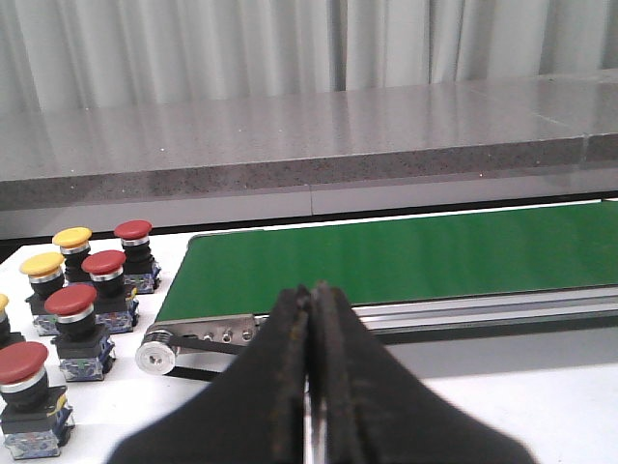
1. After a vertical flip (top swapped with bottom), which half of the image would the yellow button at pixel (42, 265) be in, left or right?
left
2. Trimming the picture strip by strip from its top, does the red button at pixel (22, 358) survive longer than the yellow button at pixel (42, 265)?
yes
